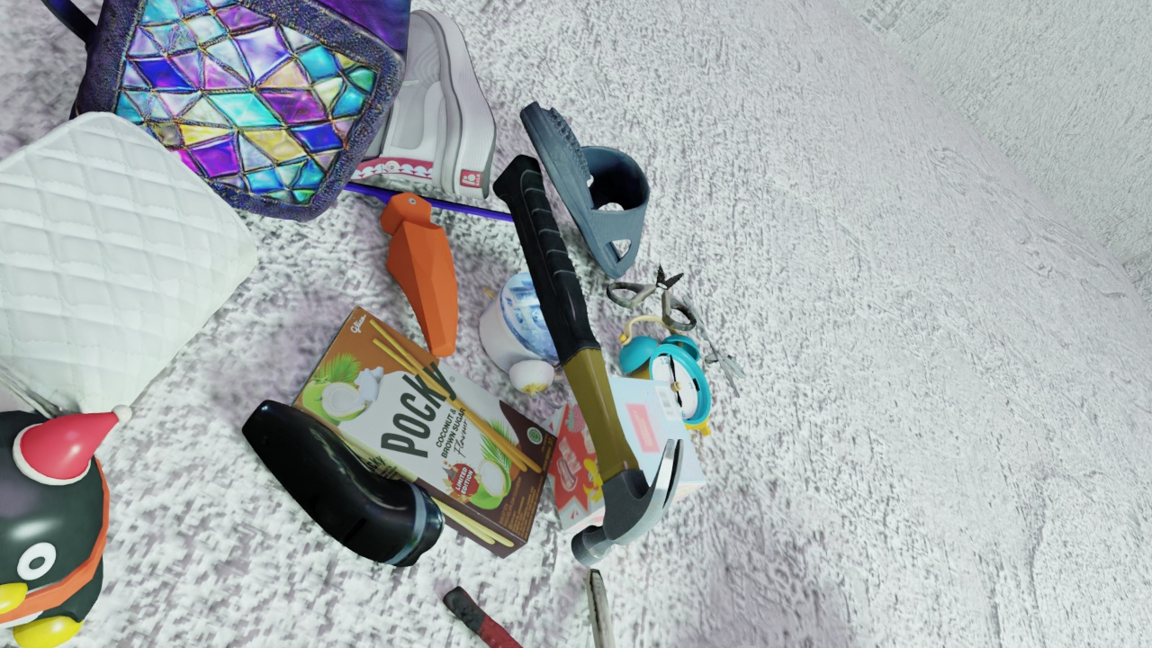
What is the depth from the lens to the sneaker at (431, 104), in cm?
76.3
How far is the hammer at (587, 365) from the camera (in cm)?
63.4
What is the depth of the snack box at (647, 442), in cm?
65.9
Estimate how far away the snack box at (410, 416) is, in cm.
59.9
